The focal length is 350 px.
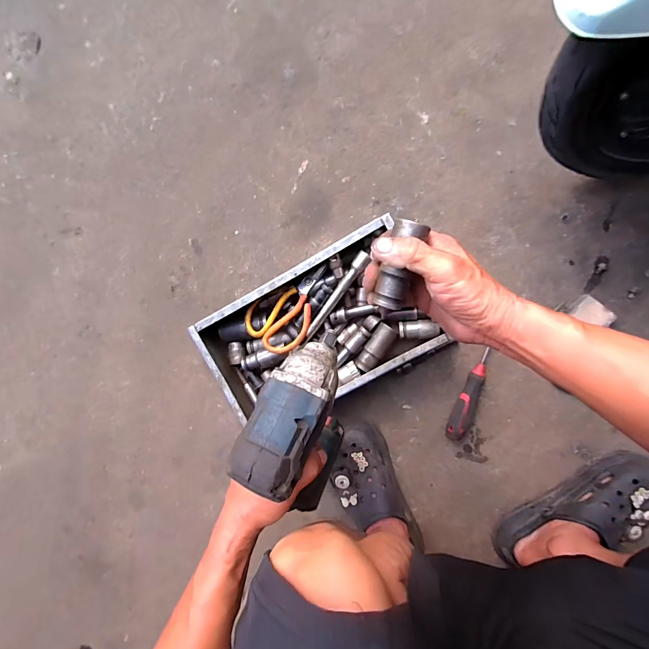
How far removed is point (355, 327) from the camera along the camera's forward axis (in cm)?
56.1

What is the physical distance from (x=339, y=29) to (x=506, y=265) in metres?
0.445

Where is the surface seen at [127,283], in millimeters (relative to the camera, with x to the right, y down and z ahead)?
(-350, -72, 627)

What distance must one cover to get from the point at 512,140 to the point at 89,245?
0.721 metres

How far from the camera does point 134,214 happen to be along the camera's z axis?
1.992ft

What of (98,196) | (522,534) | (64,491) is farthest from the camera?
(64,491)

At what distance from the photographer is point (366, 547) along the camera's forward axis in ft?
0.898

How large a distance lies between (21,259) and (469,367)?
2.654 feet

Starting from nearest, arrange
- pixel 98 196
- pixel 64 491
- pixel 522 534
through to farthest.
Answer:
pixel 522 534 < pixel 98 196 < pixel 64 491

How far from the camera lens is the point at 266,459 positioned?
9.91 inches

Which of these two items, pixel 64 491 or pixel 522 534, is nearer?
pixel 522 534

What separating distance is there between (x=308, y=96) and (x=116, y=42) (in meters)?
0.326

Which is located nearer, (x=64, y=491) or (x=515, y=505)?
(x=515, y=505)

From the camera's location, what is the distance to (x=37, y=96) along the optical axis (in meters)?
0.606

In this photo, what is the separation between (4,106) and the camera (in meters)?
0.611

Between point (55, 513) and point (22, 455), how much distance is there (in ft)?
0.431

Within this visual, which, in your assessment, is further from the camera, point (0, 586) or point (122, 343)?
point (0, 586)

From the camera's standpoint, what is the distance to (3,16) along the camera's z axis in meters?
0.593

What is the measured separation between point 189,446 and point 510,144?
72.8 centimetres

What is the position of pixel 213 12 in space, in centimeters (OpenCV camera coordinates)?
(-17.3, -48.7, 54.8)

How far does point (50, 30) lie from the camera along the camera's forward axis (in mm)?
591

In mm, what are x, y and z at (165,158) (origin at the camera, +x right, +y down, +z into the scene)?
(-267, -279, 592)

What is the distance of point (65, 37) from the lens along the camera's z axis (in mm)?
586
